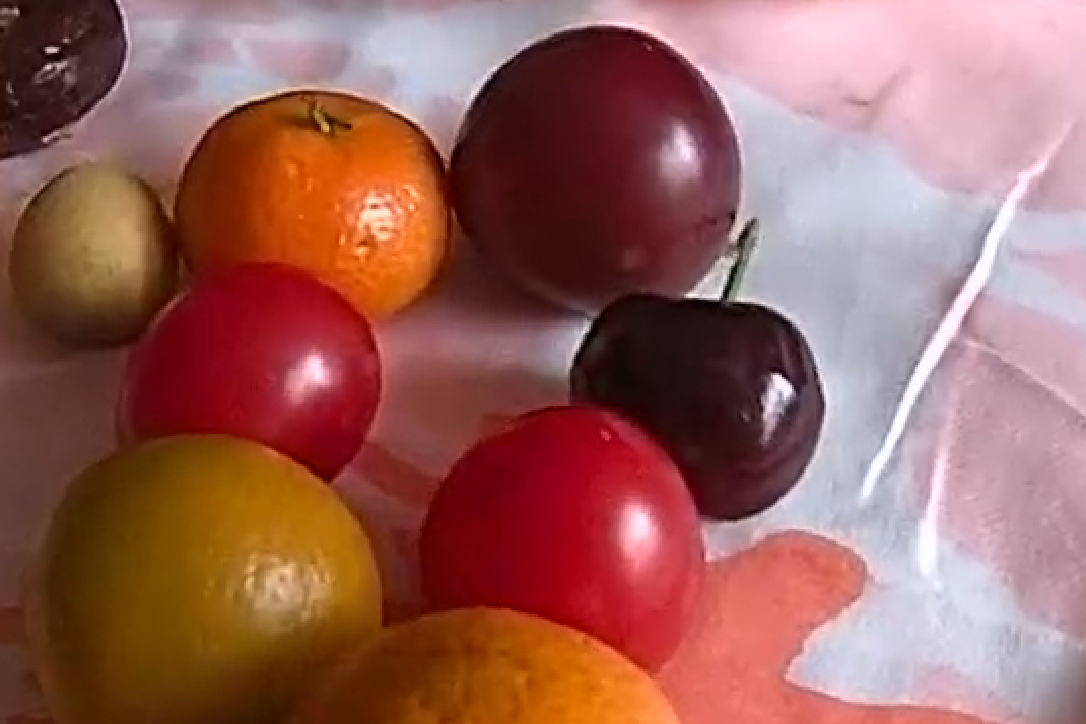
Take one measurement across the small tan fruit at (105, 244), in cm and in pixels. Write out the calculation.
True size ≈ 2.4 cm
Edge pixels: (29, 321), (156, 195)
Size in pixels = √((156 - 29)² + (321 - 195)²) = 179 px
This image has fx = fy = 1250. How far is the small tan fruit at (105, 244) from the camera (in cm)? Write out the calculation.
Distance from the camera = focal length × true size / size in pixels = 1250 × 2.4 / 179 = 16.8 cm
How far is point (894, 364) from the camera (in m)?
0.171
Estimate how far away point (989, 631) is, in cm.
14.6
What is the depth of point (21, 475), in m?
0.157
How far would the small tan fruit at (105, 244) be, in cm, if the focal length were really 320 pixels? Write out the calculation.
Distance from the camera = focal length × true size / size in pixels = 320 × 2.4 / 179 = 4.3 cm
